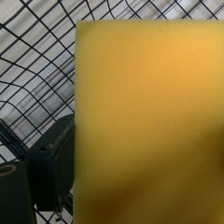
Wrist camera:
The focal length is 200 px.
the surface at (24, 75) rearward offset from the sponge located at (155, 93): 6 centimeters.
camera proximity the surface at (50, 104) vs the surface at (153, 162): The surface at (153, 162).
the surface at (220, 126) camera distance: 8 centimeters.
depth reading for the surface at (156, 82): 8 centimeters.
the surface at (189, 71) depth: 8 centimeters.
viewer distance to the surface at (103, 126): 8 centimeters.
